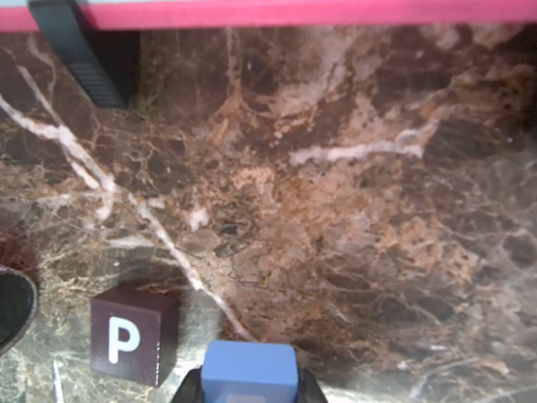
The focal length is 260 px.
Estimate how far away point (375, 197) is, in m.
0.09
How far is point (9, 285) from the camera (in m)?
0.11
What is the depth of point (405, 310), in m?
0.09
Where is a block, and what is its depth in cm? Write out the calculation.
Location: (248, 373)
Opposite edges: (203, 393), (295, 398)
Apparent span = √((295 − 203)² + (398 − 393)²) = 92 px
Real span ≈ 2.8 cm
Depth = focal length × real span / apparent span = 260 × 2.8 / 92 = 7.9 cm
